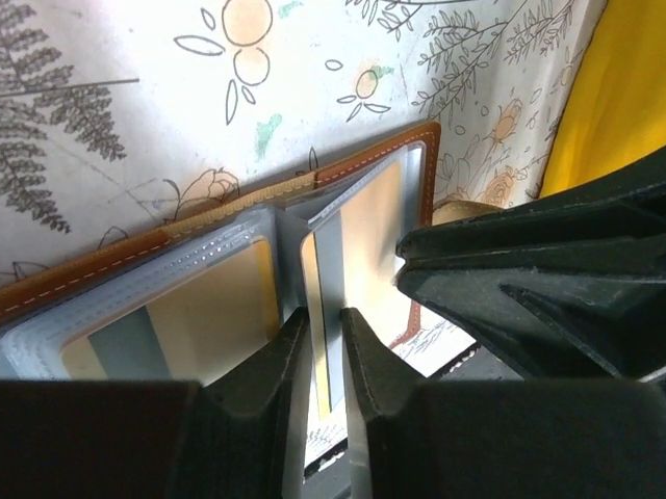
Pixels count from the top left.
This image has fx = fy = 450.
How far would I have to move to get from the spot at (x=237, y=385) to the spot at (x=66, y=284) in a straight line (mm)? about 48 mm
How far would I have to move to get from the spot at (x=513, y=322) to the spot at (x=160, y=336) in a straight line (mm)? about 114 mm
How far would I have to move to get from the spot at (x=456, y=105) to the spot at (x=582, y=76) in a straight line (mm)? about 95 mm
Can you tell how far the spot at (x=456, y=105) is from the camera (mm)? about 164 mm
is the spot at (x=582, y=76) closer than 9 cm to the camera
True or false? false
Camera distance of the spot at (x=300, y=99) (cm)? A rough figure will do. about 12 cm
